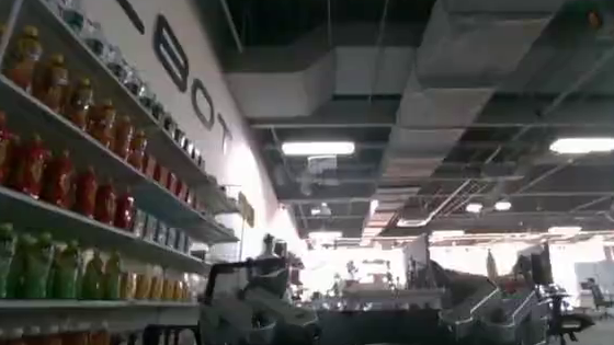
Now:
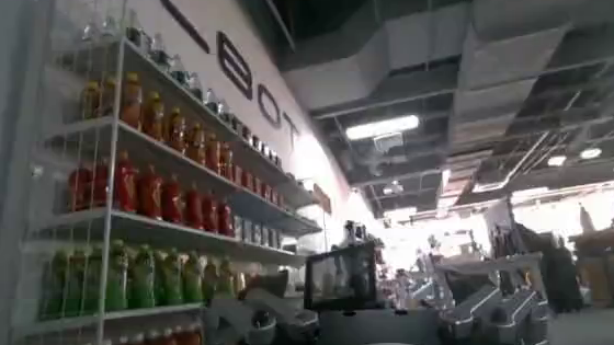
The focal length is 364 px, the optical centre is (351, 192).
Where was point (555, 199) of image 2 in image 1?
[469, 243]
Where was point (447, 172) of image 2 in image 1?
[375, 202]
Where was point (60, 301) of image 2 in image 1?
out of view
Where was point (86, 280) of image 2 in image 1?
out of view
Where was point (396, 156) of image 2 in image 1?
[328, 178]
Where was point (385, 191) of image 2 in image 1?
[313, 211]
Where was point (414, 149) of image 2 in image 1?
[347, 175]
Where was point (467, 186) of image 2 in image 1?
[393, 219]
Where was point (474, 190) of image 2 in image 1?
[398, 223]
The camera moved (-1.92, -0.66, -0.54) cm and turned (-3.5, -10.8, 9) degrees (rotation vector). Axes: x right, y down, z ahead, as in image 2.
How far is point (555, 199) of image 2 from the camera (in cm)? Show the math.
Match in image 1: (469, 243)
Lens distortion: small
With the camera's turn undone = (469, 243) rotated by (3.5, 10.8, -9) degrees = (555, 198)
Shift in y = 198 − 199 = -1 px, too small to triangulate
Depth ≈ 213.7 cm
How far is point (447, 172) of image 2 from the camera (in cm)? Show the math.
Match in image 1: (375, 202)
Lens distortion: small
With the camera's turn undone = (375, 202) rotated by (3.5, 10.8, -9) degrees = (445, 170)
Shift in x = 445 − 447 = -2 px, too small to triangulate
Depth ≈ 214.1 cm
